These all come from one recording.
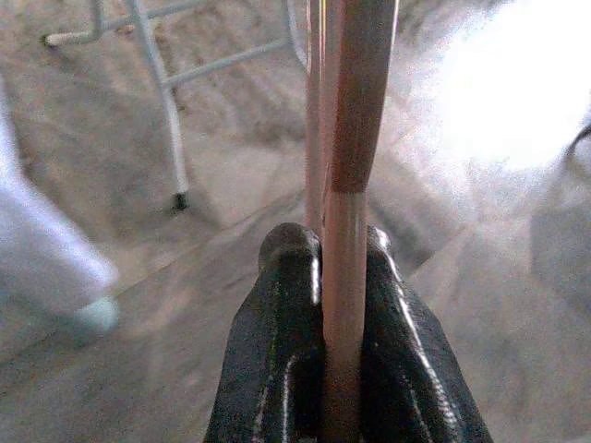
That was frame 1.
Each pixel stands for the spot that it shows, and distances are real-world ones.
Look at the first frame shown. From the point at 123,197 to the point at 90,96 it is 286 mm.
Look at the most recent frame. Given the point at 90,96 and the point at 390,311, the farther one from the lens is the point at 90,96.
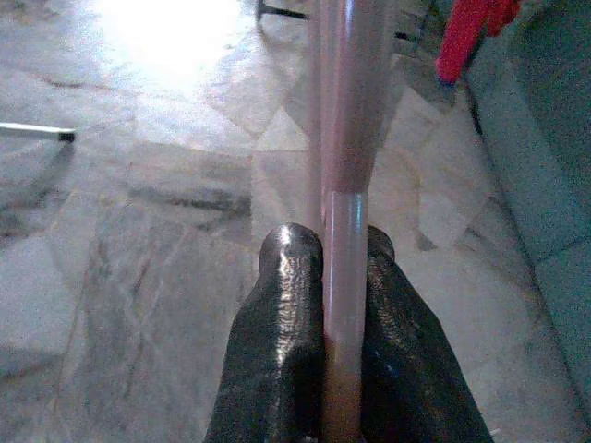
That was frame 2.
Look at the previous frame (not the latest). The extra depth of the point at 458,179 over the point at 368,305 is 872 mm.
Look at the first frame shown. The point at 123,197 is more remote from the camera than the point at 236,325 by 727 mm.
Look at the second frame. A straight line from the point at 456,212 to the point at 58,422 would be 934 mm long.
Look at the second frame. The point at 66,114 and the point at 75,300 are 449 mm apart.
